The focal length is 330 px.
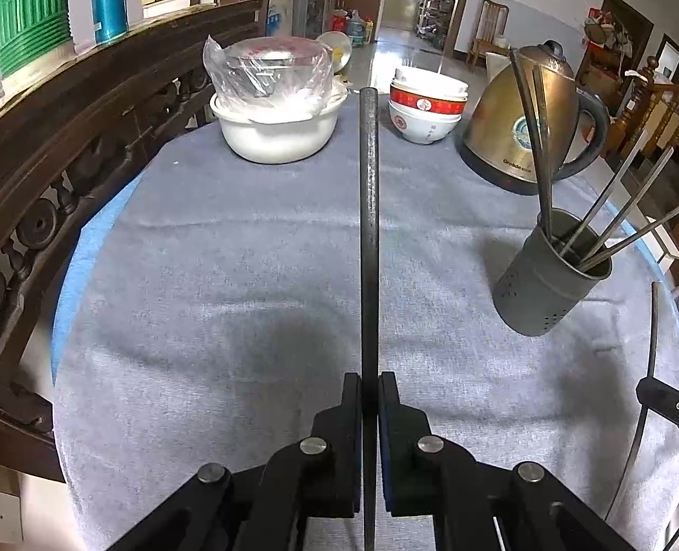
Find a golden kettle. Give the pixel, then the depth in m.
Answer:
[519,119], 0.345 m

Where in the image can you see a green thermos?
(29, 13)

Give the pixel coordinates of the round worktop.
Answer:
(64, 299)

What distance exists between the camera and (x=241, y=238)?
32.3cm

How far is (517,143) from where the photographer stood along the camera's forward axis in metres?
0.36

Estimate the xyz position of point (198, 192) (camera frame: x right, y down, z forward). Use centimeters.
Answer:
(-17.4, -10.4, 36.7)

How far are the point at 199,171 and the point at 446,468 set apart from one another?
434 millimetres

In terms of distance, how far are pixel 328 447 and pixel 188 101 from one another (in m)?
0.64

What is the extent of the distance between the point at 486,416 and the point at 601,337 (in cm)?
18.9

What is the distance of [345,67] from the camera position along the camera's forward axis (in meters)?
2.58

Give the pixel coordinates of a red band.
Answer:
(426, 105)

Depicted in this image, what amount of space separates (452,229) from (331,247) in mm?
141

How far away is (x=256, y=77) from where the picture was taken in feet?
1.00

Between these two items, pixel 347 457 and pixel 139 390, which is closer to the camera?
pixel 347 457

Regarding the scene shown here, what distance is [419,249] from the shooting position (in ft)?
1.08

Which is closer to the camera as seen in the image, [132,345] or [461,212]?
[132,345]

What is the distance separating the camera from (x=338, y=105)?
369 mm

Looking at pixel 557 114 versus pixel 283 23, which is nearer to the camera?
pixel 557 114

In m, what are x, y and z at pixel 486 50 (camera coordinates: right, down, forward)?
(1.755, -2.887, 3.070)

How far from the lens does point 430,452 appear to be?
70 millimetres

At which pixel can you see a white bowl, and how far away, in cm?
(273, 129), 35.1 cm

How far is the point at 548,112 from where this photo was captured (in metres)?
0.33

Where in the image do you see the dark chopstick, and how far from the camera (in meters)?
[368,230], 0.103 meters
